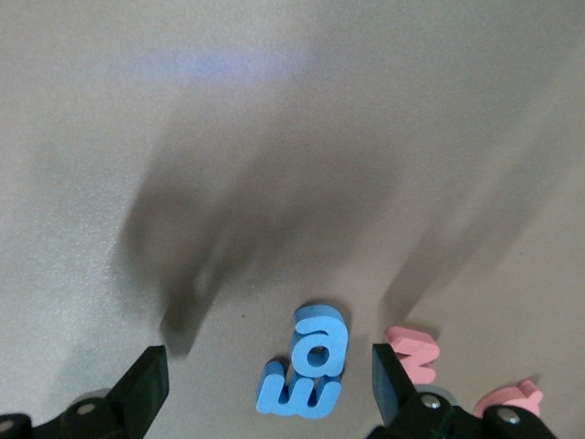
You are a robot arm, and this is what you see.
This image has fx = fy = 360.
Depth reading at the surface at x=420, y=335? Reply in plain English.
Close to 161 millimetres.
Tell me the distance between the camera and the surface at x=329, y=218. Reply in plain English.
It's roughly 139 millimetres from the lens.
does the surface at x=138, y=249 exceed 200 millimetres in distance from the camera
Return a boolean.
false
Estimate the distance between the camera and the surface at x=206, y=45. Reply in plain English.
112 millimetres or so.
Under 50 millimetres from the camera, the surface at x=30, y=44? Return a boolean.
false
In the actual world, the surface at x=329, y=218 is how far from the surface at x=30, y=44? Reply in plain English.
The distance is about 111 millimetres.
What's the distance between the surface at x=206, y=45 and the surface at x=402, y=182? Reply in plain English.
~84 millimetres
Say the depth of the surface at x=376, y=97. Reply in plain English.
The surface at x=376, y=97 sits about 124 millimetres away.
